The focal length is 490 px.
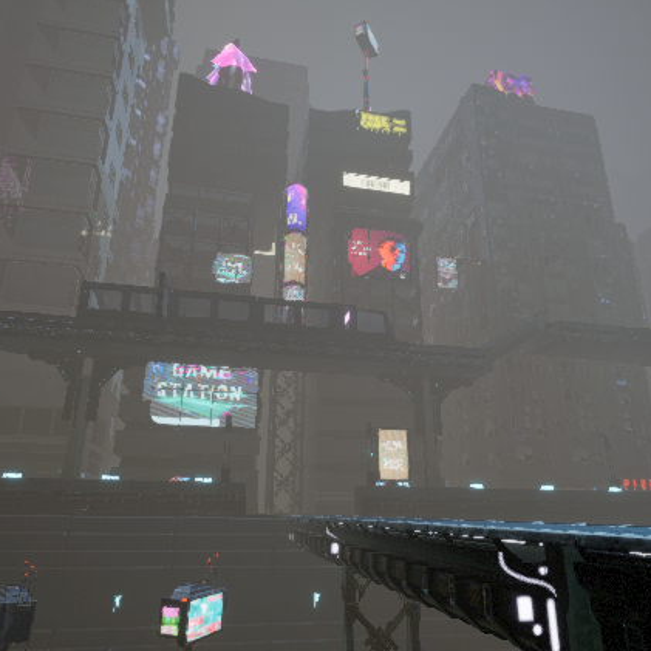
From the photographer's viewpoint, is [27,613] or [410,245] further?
[410,245]

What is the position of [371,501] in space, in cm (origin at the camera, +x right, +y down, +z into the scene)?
(312, 1195, 3278)

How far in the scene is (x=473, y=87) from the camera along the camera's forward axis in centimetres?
6194

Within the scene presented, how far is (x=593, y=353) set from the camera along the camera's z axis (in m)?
44.6

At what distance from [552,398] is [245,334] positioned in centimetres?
3320

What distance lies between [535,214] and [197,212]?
37223 mm

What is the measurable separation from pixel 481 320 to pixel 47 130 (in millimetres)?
51441

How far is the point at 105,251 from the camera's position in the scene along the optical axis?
5954 cm

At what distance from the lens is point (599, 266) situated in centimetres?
5643

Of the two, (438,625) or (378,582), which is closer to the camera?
(378,582)

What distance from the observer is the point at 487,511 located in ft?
112

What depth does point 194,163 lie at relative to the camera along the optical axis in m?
51.1

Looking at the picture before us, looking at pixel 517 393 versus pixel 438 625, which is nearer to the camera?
pixel 438 625

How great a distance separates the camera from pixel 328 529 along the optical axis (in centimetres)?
1998

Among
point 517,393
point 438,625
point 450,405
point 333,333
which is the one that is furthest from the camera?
point 450,405

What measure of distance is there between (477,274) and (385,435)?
71.6ft

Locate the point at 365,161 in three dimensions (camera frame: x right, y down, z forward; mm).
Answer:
(4532, -18423, 57304)

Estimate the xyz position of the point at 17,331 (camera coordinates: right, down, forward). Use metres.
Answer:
(-20.30, 0.47, 32.49)

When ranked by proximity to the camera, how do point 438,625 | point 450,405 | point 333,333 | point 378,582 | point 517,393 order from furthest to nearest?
point 450,405 > point 517,393 > point 333,333 > point 438,625 > point 378,582

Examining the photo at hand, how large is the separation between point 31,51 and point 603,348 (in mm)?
67338

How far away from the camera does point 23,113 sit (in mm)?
54822

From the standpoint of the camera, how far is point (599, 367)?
173 ft

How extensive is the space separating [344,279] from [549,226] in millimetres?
25789
